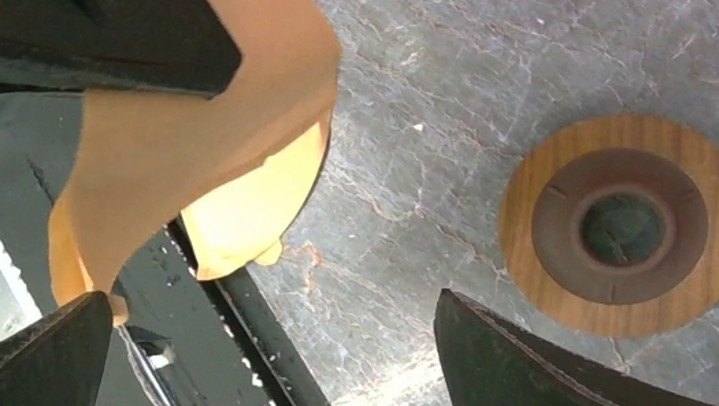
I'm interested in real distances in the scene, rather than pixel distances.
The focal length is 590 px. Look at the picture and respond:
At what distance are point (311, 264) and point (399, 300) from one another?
0.169 ft

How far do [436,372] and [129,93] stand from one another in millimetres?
243

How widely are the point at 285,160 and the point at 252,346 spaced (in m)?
0.11

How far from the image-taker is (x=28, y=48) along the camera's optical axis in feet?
0.28

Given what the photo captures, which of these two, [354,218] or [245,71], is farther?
[354,218]

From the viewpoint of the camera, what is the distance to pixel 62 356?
0.11 meters

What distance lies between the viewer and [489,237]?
0.30 meters

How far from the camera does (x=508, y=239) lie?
0.960ft

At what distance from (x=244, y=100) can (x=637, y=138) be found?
7.99 inches

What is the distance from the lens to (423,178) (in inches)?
12.23

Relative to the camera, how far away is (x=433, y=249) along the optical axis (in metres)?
0.31

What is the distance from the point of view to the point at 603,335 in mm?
281

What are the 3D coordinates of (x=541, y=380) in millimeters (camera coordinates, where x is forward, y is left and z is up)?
(93, -27, -27)

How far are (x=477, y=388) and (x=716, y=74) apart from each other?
227mm

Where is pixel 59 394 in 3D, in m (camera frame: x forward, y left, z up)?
(0.106, 0.058, -0.037)

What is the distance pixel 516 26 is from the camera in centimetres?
30.0

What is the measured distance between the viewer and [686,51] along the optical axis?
0.28 meters

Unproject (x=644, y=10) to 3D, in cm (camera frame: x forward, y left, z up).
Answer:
(28.7, -12.5, 8.6)

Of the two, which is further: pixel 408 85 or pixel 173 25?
pixel 408 85

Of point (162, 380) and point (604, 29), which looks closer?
point (604, 29)

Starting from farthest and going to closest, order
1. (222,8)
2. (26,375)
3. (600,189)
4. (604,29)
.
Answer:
(604,29), (600,189), (222,8), (26,375)

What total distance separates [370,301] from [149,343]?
0.14m

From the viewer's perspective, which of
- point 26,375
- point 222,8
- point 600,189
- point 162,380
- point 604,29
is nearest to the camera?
point 26,375
